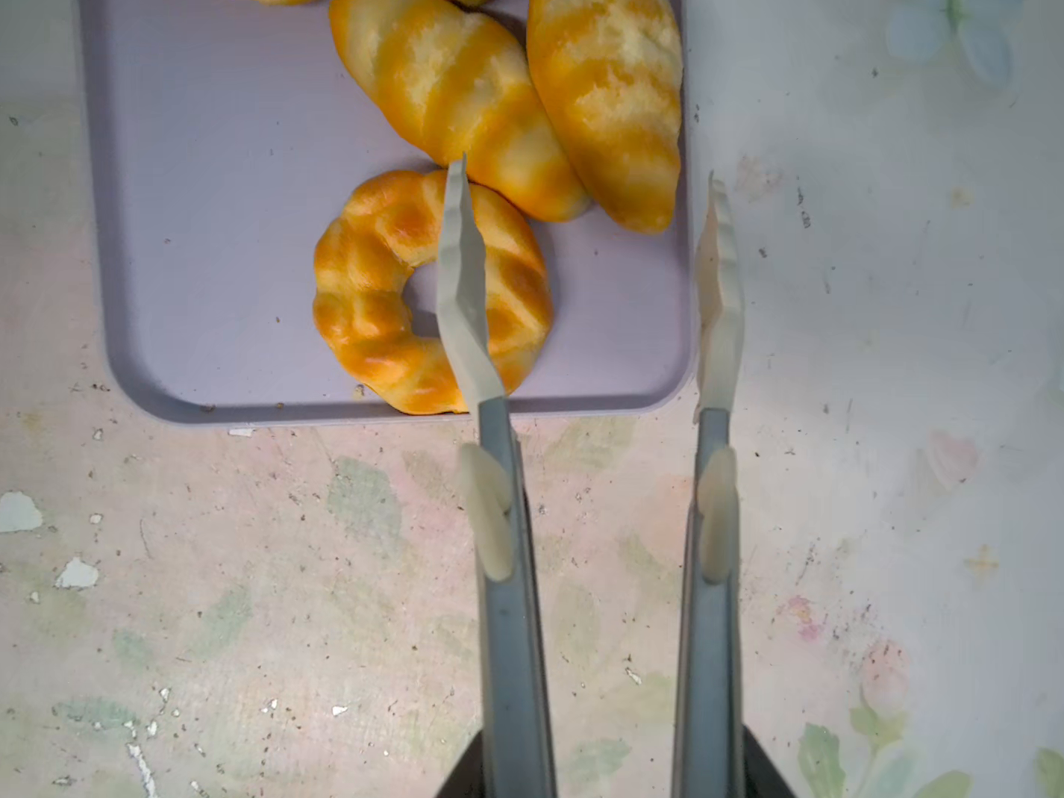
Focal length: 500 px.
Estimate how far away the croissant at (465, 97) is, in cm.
21.5
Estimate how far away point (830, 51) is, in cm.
28.8
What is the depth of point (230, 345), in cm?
23.5
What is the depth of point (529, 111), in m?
0.22
